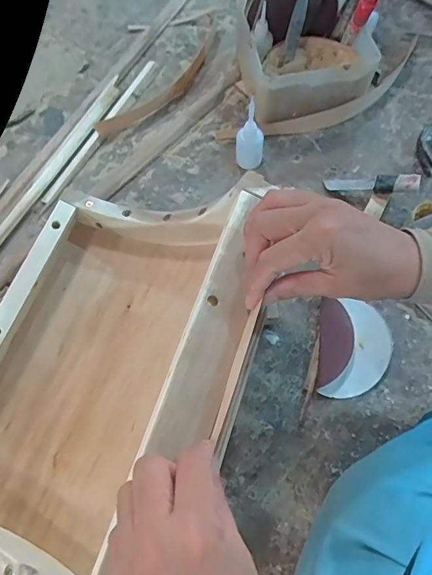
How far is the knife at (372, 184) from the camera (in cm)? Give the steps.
Opposite edges: (324, 187), (420, 182)
Physical size across the line of sight ≈ 11.9 cm
Size in the image = √((420 − 324)² + (187 − 182)²) = 96 px
Focal length ≈ 420 px
Distance = focal length × physical size ÷ size in the image = 420 × 11.9 ÷ 96 = 52.1 cm
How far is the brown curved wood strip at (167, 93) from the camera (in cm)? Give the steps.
Opposite edges: (98, 134), (216, 28)
Physical size across the line of sight ≈ 23.1 cm
Size in the image = √((216 − 98)² + (134 − 28)²) = 159 px
Distance = focal length × physical size ÷ size in the image = 420 × 23.1 ÷ 159 = 61.0 cm
